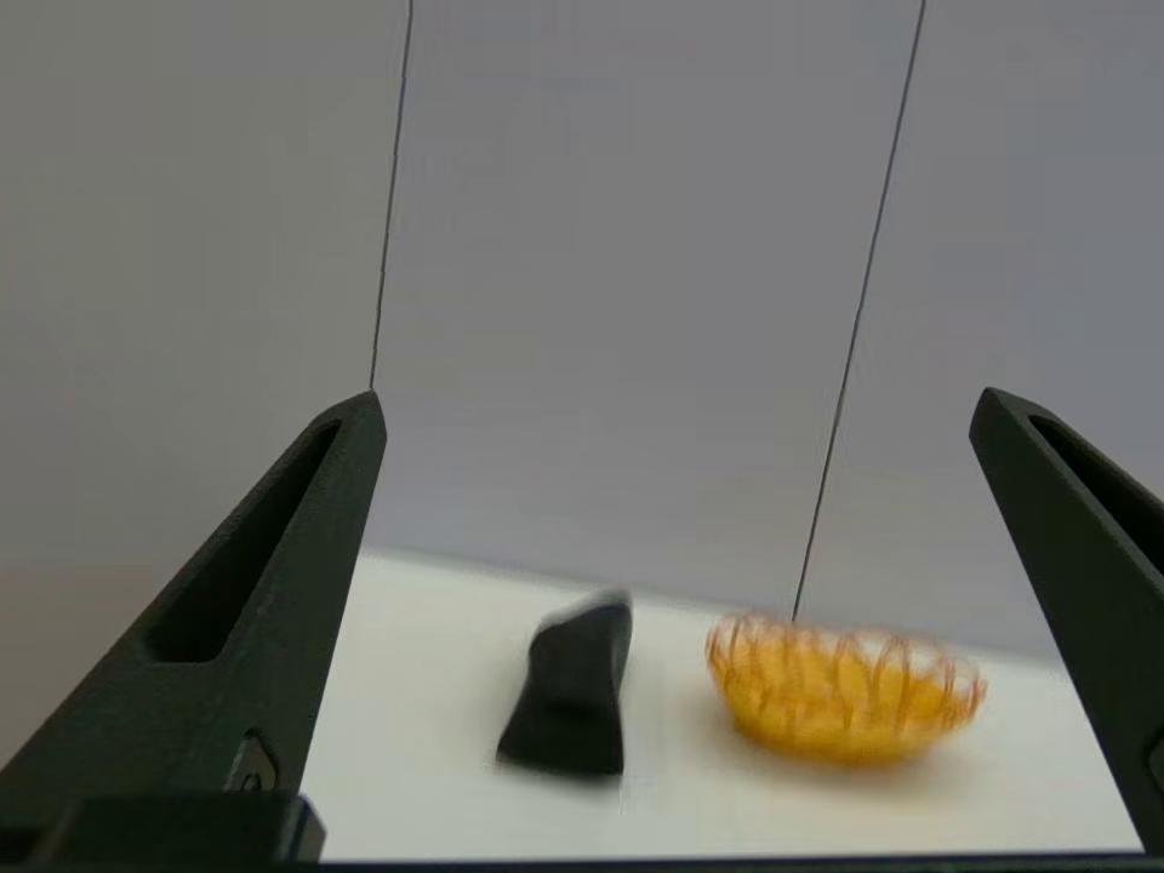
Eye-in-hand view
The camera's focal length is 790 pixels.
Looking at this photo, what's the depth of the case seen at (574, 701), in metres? 0.440m
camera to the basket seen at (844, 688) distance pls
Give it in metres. 0.542m
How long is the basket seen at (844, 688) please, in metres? 0.166m
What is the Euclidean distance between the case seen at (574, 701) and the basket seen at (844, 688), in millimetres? 208mm
